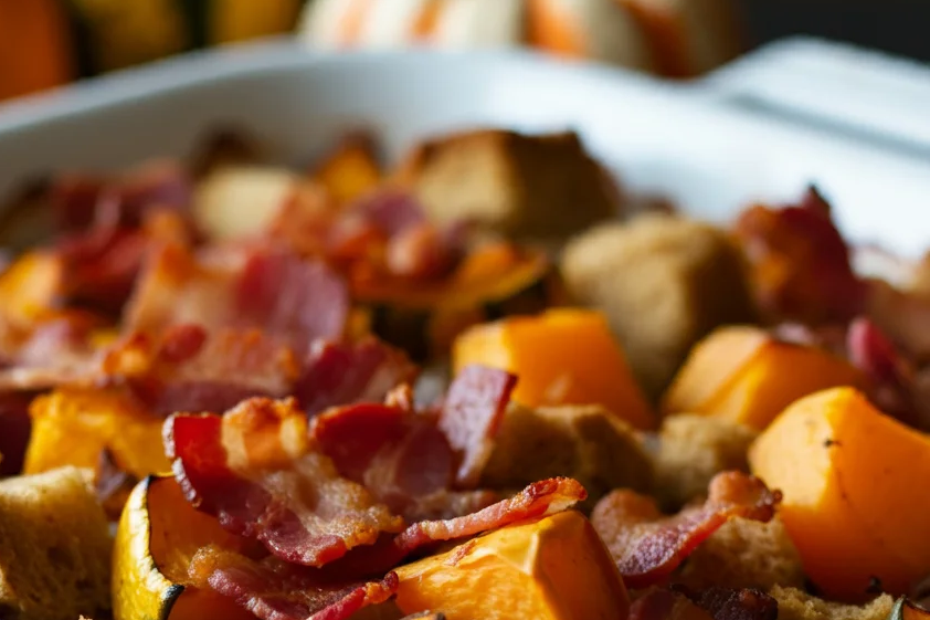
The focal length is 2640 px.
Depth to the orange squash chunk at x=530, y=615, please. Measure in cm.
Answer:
It's about 34.8cm away.
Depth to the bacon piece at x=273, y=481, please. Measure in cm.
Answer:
It's about 38.8cm away.
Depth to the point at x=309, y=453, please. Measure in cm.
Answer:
It's about 39.8cm away.
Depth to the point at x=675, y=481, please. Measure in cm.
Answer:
It's about 41.5cm away.
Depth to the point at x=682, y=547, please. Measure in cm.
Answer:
It's about 37.2cm away.
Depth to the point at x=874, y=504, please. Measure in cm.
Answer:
It's about 39.4cm away.
